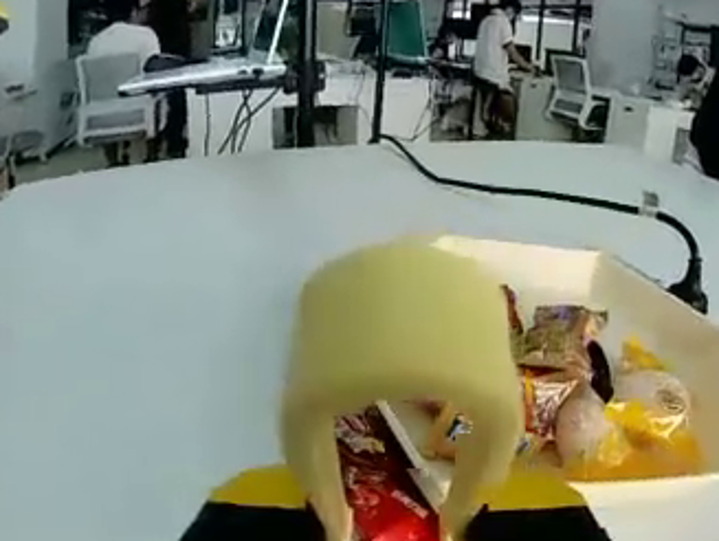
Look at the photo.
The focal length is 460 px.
Input: What distance separates the smooth white worktop at (51, 390) from the camera in m? Digits only.
Output: 0.196
Input: What is the depth value of the surface at (93, 465) in m? Digits only.
Output: 0.161
Input: Could you estimate how far the hexagonal container at (702, 368) is from the camera in m? Digits only.
Output: 0.191
